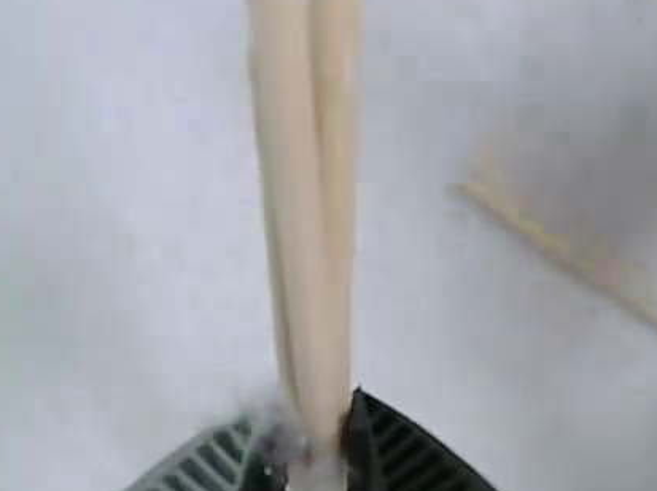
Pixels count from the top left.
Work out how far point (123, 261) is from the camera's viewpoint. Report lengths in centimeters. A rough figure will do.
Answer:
about 24 cm
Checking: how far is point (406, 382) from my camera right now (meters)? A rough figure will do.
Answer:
about 0.24 m
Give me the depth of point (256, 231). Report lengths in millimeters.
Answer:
about 238 mm
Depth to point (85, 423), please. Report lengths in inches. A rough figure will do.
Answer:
about 10 in
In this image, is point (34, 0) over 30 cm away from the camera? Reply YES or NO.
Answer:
NO
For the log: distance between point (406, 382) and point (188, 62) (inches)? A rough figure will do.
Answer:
about 5 in
